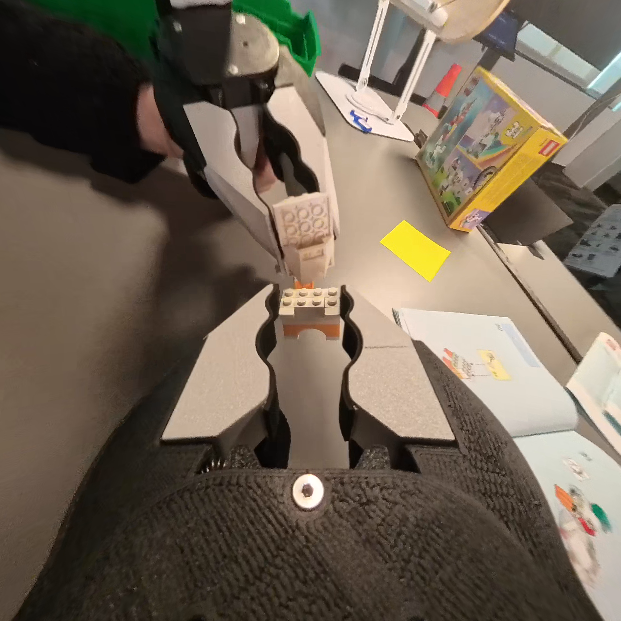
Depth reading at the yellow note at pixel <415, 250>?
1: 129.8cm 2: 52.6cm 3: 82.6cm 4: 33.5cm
4
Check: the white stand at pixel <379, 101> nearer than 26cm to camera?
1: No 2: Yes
1
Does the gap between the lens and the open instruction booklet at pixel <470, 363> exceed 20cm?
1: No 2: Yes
2
